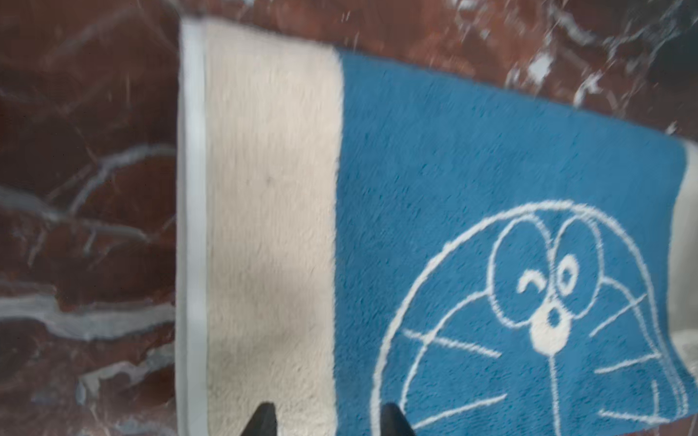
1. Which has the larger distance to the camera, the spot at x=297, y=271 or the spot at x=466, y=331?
Of the spot at x=297, y=271 and the spot at x=466, y=331, the one farther from the camera is the spot at x=466, y=331.
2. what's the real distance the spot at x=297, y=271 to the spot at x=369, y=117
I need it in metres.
Between the spot at x=297, y=271 and the spot at x=369, y=117, the distance is 0.065 meters.
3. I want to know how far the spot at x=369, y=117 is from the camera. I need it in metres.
The depth at the spot at x=369, y=117 is 0.136 meters.
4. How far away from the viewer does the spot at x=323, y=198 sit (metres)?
The spot at x=323, y=198 has a depth from the camera of 0.126 meters.
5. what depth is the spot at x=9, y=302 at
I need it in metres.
From the viewpoint of this photo, the spot at x=9, y=302 is 0.097 meters away.
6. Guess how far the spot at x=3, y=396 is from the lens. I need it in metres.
The z-distance from the camera to the spot at x=3, y=396 is 0.096 meters.
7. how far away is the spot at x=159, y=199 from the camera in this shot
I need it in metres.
Looking through the camera, the spot at x=159, y=199 is about 0.117 meters away.
